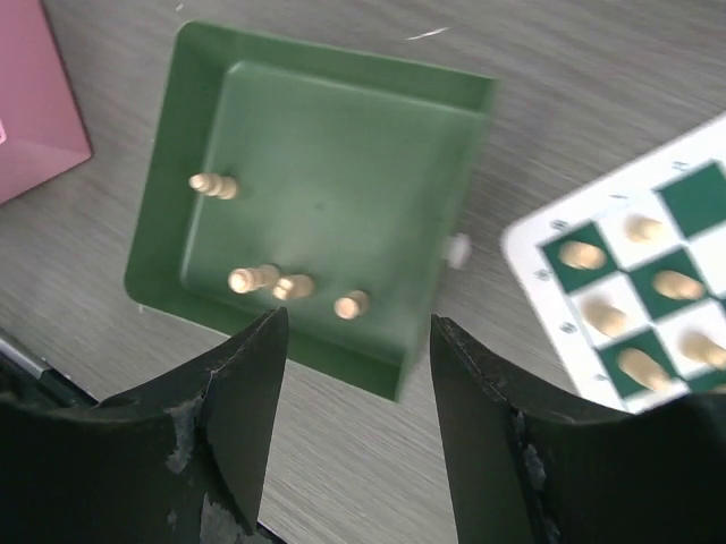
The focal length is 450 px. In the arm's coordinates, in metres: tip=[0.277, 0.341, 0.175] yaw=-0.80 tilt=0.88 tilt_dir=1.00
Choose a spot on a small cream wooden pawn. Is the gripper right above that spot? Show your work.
Small cream wooden pawn: pixel (633, 362)
Where the gripper would land: (420, 293)
Gap right in the image ≈ 0.131 m
Gap up in the image ≈ -0.039 m
Image right, in the arm's axes = (cos(yaw), sin(yaw)) = (cos(-0.80), sin(-0.80)) = (0.697, -0.717)
Image up, in the arm's axes = (-sin(yaw), cos(yaw)) = (0.717, 0.697)
Move = gap right · image right + gap up · image up = 0.131 · (0.697, -0.717) + (-0.039) · (0.717, 0.697) = (0.063, -0.121) m
Goal = tip + move = (0.277, 0.341) + (0.063, -0.121) = (0.340, 0.220) m
Distance to move = √(0.063² + (-0.121)²) = 0.136 m
Lined up (within 0.02 m)? 0.136 ≥ 0.02, so no
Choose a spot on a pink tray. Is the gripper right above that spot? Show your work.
Pink tray: pixel (43, 142)
Where the gripper would land: (420, 293)
Gap right in the image ≈ -0.262 m
Gap up in the image ≈ 0.104 m
Image right, in the arm's axes = (cos(yaw), sin(yaw)) = (cos(-0.80), sin(-0.80)) = (0.697, -0.717)
Image up, in the arm's axes = (-sin(yaw), cos(yaw)) = (0.717, 0.697)
Move = gap right · image right + gap up · image up = -0.262 · (0.697, -0.717) + 0.104 · (0.717, 0.697) = (-0.108, 0.260) m
Goal = tip + move = (0.277, 0.341) + (-0.108, 0.260) = (0.169, 0.601) m
Distance to move = √((-0.108)² + 0.260²) = 0.282 m
Lined up (within 0.02 m)? 0.282 ≥ 0.02, so no
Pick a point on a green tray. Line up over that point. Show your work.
Green tray: pixel (348, 147)
Where the gripper would land: (420, 293)
Gap right in the image ≈ -0.050 m
Gap up in the image ≈ 0.099 m
Image right, in the arm's axes = (cos(yaw), sin(yaw)) = (cos(-0.80), sin(-0.80)) = (0.697, -0.717)
Image up, in the arm's axes = (-sin(yaw), cos(yaw)) = (0.717, 0.697)
Move = gap right · image right + gap up · image up = -0.050 · (0.697, -0.717) + 0.099 · (0.717, 0.697) = (0.036, 0.105) m
Goal = tip + move = (0.277, 0.341) + (0.036, 0.105) = (0.313, 0.446) m
Distance to move = √(0.036² + 0.105²) = 0.111 m
Already lined up (within 0.02 m)? 0.111 ≥ 0.02, so no
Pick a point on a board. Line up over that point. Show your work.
Board: pixel (674, 186)
Where the gripper would land: (420, 293)
Gap right in the image ≈ 0.150 m
Gap up in the image ≈ 0.067 m
Image right, in the arm's axes = (cos(yaw), sin(yaw)) = (cos(-0.80), sin(-0.80)) = (0.697, -0.717)
Image up, in the arm's axes = (-sin(yaw), cos(yaw)) = (0.717, 0.697)
Move = gap right · image right + gap up · image up = 0.150 · (0.697, -0.717) + 0.067 · (0.717, 0.697) = (0.153, -0.061) m
Goal = tip + move = (0.277, 0.341) + (0.153, -0.061) = (0.430, 0.280) m
Distance to move = √(0.153² + (-0.061)²) = 0.165 m
Already lined up (within 0.02 m)? 0.165 ≥ 0.02, so no
